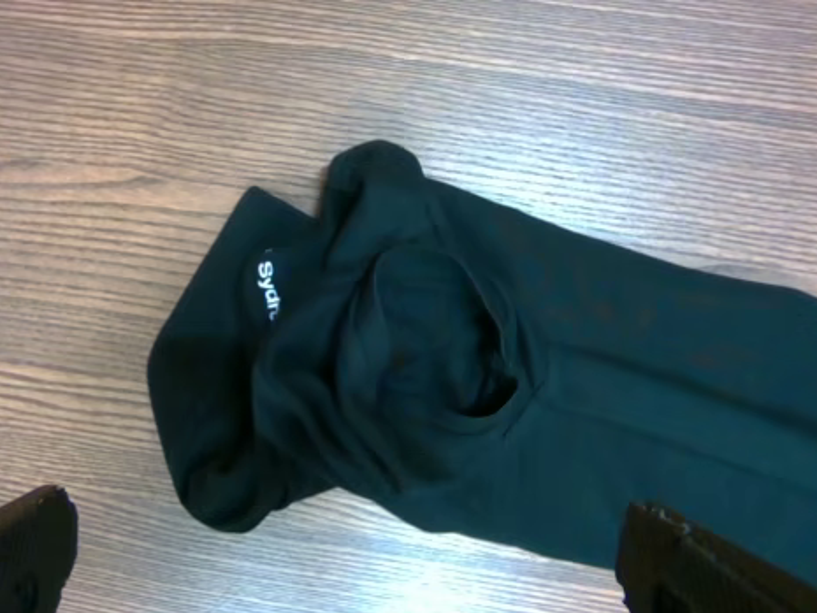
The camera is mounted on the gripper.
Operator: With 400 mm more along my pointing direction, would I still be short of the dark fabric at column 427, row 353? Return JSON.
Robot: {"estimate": false}
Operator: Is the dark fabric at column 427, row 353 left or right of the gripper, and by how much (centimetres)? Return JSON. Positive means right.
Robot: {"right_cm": 4.4}
